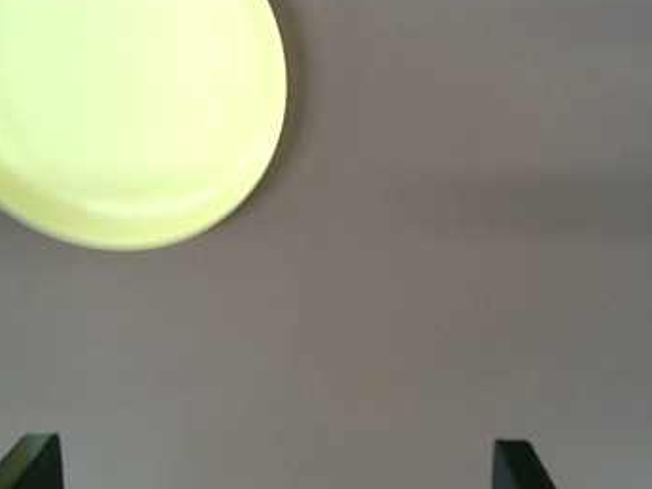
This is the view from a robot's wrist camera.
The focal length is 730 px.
Operator: If I drew a straight line from point (23, 306) to point (237, 199), how long would it be in cm?
Robot: 16.1
Operator: Give the pixel coordinates of a yellow plate.
Robot: (97, 57)
Operator: At what distance from the camera does point (513, 67) appear in cm?
Robot: 35.0
